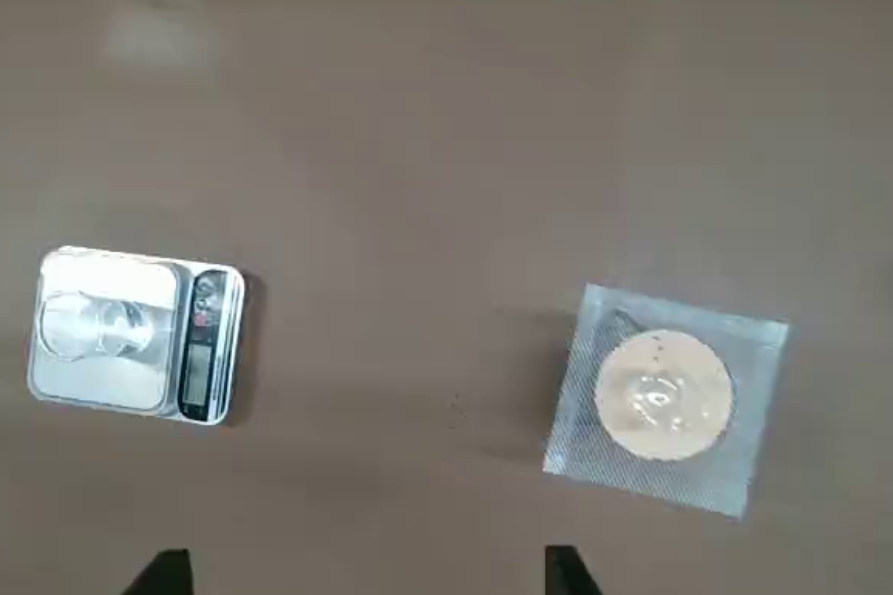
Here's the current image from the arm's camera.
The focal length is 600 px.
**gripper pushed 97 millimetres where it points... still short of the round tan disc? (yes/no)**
yes

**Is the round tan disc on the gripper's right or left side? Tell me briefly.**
Right for the round tan disc.

